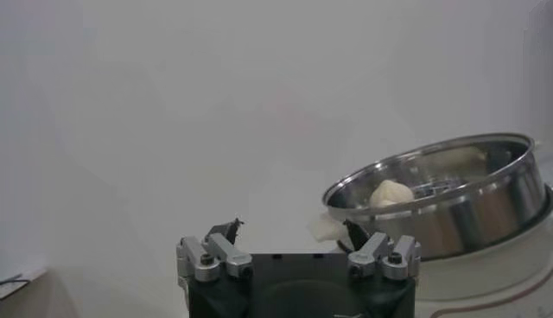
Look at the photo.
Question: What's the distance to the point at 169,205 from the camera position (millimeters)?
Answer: 695 millimeters

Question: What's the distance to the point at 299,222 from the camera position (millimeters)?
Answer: 723 millimeters

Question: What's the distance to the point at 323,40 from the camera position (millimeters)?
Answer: 698 millimeters

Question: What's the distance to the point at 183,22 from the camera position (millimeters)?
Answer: 665 millimeters

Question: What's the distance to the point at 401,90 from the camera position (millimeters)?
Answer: 721 millimeters

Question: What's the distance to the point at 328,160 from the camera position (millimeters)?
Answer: 717 millimeters

